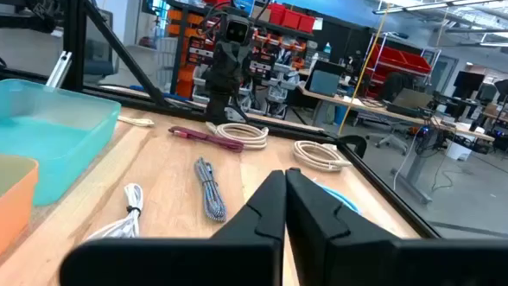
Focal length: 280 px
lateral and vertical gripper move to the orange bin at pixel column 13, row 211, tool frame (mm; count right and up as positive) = [-233, -102]
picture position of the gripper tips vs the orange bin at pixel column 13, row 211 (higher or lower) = higher
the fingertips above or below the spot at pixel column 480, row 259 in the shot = above
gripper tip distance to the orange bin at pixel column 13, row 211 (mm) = 280
